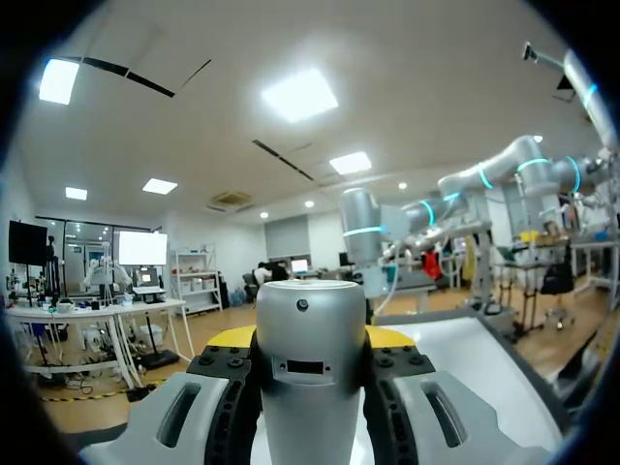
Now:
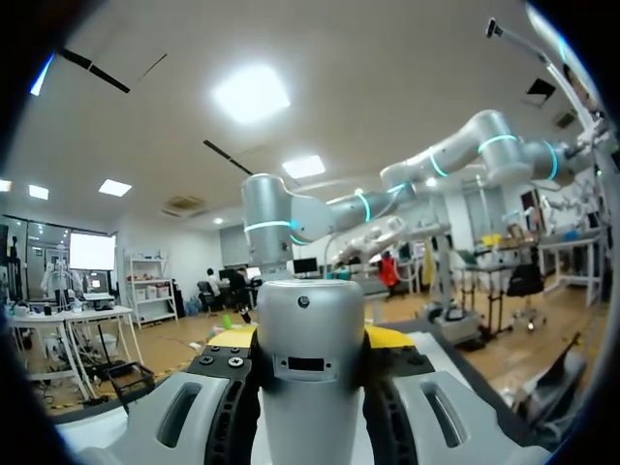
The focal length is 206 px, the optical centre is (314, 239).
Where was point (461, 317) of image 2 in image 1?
[498, 312]
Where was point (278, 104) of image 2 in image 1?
[326, 105]
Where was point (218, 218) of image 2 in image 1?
[264, 212]
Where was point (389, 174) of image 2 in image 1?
[445, 184]
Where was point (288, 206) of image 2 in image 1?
[378, 215]
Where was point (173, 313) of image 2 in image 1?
[218, 304]
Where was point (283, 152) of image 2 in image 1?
[330, 149]
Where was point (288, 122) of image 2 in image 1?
[335, 121]
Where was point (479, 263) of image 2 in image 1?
[516, 260]
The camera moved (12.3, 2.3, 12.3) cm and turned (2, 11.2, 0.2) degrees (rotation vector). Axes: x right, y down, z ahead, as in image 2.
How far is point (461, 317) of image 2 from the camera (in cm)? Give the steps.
Match in image 1: (498, 312)
Lens distortion: too large to triangulate
Estimated depth ≈ 144.2 cm
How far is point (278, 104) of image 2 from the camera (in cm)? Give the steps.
Match in image 1: (326, 105)
Lens distortion: too large to triangulate
Estimated depth ≈ 169.0 cm
